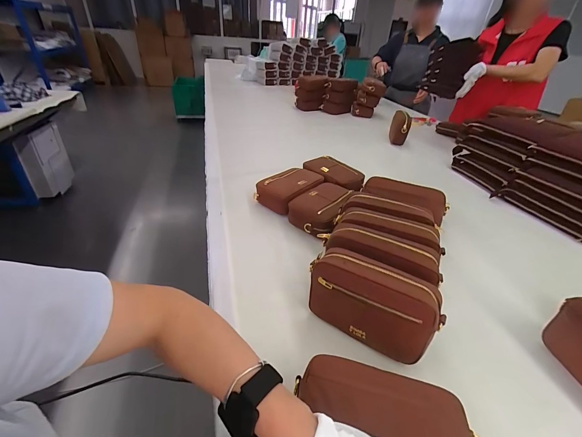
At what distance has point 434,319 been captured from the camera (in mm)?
370

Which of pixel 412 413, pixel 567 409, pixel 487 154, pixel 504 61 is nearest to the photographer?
pixel 412 413

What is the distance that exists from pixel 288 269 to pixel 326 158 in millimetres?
449

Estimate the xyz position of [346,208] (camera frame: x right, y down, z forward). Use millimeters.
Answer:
(116, -21, 574)

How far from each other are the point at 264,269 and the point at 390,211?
299mm

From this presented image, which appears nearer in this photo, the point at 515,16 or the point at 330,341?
the point at 330,341

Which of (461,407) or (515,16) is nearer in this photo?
(461,407)

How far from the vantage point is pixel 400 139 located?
121.5cm

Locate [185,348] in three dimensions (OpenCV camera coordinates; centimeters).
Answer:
(-10.8, 13.2, 28.1)

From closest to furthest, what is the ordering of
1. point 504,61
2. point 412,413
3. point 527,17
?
point 412,413 < point 527,17 < point 504,61

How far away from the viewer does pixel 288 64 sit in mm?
2129

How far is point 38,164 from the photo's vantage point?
172.1 centimetres

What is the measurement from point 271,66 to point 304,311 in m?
2.124

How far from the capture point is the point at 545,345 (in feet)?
1.465

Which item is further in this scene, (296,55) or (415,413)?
(296,55)

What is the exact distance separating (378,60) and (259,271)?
1857 mm

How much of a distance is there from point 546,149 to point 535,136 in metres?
0.055

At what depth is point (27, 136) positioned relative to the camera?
1477mm

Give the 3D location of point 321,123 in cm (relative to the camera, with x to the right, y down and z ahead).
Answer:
(16.6, -52.3, 150.7)

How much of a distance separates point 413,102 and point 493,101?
544 millimetres

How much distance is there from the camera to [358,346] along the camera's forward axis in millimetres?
446

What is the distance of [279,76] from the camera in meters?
2.189

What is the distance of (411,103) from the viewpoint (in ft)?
5.862
